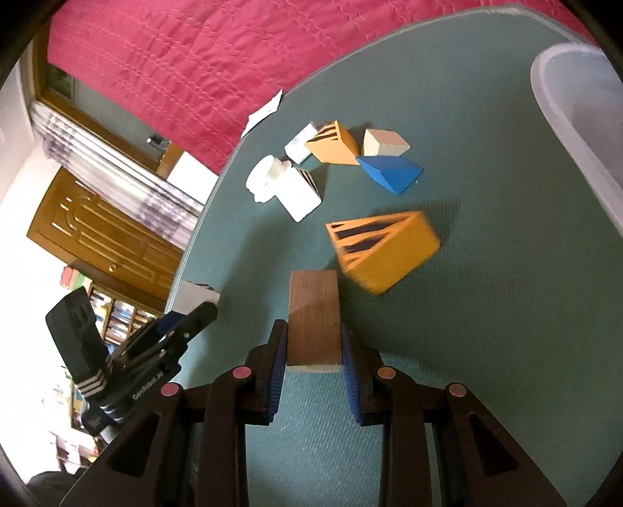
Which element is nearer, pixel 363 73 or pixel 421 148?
pixel 421 148

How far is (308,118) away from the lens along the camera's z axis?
0.980 ft

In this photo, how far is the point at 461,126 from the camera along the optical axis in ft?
0.40

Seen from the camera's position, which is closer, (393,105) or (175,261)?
(393,105)

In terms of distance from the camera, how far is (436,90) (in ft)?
0.49

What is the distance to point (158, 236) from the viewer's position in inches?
82.51

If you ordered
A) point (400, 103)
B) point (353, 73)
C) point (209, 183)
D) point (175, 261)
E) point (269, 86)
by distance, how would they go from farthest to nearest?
point (175, 261) > point (209, 183) > point (269, 86) > point (353, 73) > point (400, 103)

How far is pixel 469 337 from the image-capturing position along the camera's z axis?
0.08 m

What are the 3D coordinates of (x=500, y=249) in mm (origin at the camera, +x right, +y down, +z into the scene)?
(84, -7, 83)

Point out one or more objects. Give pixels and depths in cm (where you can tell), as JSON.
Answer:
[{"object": "cream block", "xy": [386, 142], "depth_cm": 14.6}, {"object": "orange striped wedge", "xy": [384, 250], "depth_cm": 10.0}, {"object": "brown block", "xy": [314, 318], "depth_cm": 11.9}, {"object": "clear plastic tub", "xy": [576, 117]}, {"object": "blue wedge", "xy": [391, 174], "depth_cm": 13.1}, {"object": "green counter", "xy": [487, 332], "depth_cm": 7.6}]

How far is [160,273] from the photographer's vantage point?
2147mm

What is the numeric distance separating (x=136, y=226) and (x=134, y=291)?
2.189ft

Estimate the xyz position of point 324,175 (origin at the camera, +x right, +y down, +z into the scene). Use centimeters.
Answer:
(1.1, -7.8, 20.2)

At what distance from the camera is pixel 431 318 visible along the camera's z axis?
0.10m

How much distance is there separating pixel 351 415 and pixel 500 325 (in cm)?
8.0

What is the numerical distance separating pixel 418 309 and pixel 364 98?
0.24 meters

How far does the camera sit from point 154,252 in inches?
81.88

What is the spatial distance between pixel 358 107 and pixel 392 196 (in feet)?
0.49
